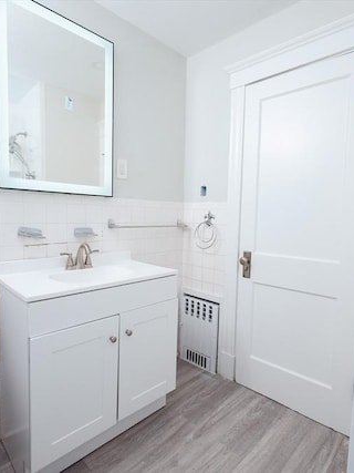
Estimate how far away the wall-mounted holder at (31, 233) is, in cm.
143.9
